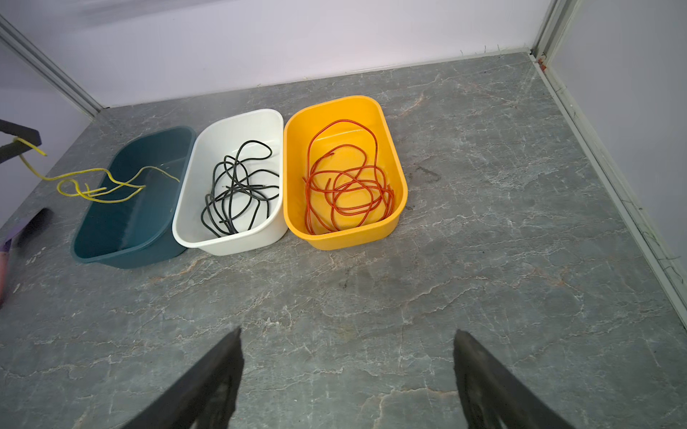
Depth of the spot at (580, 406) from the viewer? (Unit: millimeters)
231 mm

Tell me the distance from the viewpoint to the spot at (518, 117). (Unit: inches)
16.1 in

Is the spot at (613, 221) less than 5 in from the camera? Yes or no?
no

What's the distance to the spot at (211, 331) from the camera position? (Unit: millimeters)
332 mm

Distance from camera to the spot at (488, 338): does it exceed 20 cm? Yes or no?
yes

